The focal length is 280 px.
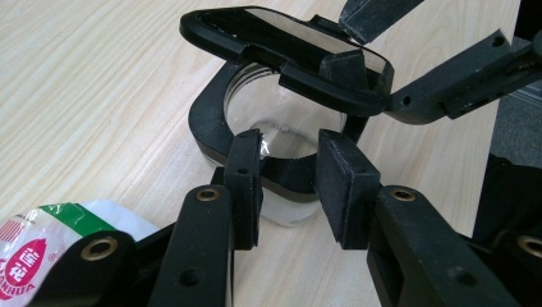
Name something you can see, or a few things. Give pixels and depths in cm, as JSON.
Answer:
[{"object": "jar", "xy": [281, 128], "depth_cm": 21.6}]

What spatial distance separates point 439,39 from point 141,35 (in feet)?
0.928

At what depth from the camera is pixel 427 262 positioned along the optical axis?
0.052 meters

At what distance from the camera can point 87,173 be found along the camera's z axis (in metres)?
0.197

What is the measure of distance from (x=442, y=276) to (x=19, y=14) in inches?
14.81

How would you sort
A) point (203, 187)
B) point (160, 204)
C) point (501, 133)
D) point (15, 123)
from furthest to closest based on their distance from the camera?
1. point (501, 133)
2. point (15, 123)
3. point (160, 204)
4. point (203, 187)

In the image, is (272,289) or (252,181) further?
(272,289)

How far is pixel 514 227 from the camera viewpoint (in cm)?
29.1

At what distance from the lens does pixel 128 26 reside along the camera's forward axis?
0.260 metres

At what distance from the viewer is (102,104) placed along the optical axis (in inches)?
8.74

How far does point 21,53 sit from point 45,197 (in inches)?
5.74

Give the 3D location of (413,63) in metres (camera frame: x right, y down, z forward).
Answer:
(0.130, -0.083, 0.252)

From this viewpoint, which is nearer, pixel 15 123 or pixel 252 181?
pixel 252 181

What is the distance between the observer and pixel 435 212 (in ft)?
0.218

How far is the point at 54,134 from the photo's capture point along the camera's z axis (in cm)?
20.9

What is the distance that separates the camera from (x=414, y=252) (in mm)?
54

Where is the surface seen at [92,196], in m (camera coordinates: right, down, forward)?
(-0.123, 0.029, 0.190)

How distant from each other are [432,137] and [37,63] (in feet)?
1.105
